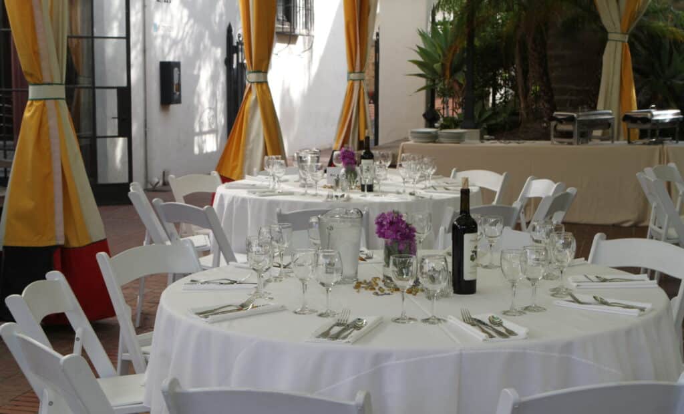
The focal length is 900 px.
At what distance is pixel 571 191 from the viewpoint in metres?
4.74

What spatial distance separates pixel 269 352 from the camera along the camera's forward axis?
2.35 m

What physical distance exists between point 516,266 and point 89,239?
307 centimetres

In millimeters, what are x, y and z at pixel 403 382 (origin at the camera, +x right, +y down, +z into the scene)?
(156, 443, 2273)

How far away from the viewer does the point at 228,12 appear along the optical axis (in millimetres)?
13391

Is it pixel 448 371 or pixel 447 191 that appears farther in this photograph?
pixel 447 191

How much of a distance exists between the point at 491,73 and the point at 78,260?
10.1 metres

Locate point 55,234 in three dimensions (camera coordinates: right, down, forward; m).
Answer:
(-1.55, 0.15, 4.86)

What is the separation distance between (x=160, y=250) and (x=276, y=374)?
116 centimetres

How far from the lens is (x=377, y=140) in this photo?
596 inches

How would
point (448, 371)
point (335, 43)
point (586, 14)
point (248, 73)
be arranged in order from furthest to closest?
1. point (335, 43)
2. point (586, 14)
3. point (248, 73)
4. point (448, 371)

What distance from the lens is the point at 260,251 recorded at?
275 centimetres

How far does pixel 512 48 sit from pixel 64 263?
930cm

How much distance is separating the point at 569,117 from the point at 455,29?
12.8 feet

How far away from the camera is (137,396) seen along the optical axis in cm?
286

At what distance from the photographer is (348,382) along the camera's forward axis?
2.29m

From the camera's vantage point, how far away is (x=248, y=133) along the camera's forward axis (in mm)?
7559

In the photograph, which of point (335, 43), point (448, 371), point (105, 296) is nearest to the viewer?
point (448, 371)

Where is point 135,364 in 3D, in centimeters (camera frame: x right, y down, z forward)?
(-71, 54, 310)

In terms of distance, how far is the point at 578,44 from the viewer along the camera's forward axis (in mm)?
12680

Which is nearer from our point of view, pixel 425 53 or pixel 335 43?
pixel 425 53

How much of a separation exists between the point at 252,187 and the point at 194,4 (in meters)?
7.52
